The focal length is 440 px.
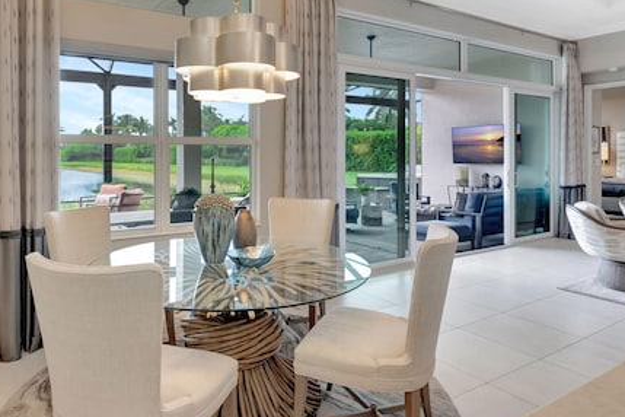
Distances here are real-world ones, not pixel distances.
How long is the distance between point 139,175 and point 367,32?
9.47ft

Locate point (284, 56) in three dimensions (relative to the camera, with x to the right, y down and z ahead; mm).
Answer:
(-151, -805, 2276)

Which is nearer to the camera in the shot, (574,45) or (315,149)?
(315,149)

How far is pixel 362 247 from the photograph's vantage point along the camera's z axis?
196 inches

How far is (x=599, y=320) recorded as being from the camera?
377 cm

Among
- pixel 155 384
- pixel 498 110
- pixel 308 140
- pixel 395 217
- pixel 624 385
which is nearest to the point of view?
pixel 624 385

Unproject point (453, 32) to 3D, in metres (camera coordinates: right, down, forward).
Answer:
(1.70, -2.16, 5.49)

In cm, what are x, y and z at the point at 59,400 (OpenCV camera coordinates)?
(-85, 64, 143)

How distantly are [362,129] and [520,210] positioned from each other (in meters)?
3.41

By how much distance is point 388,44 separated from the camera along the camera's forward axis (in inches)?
194

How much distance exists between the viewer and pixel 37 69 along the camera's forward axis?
2.67 metres

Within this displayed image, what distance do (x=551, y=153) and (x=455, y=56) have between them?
106 inches

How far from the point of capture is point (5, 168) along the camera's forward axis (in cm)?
260

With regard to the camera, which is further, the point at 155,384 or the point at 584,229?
the point at 584,229

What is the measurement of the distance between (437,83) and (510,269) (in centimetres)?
518

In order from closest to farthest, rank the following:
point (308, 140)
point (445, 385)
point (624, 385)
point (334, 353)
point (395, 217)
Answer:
point (624, 385) → point (334, 353) → point (445, 385) → point (308, 140) → point (395, 217)

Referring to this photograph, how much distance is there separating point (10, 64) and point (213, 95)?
1.45m

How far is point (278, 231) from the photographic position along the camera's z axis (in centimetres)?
327

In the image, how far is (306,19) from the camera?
13.2ft

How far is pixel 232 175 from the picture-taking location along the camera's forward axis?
3903 mm

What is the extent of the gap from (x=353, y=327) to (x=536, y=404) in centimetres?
110

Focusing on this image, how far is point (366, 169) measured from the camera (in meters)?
4.89
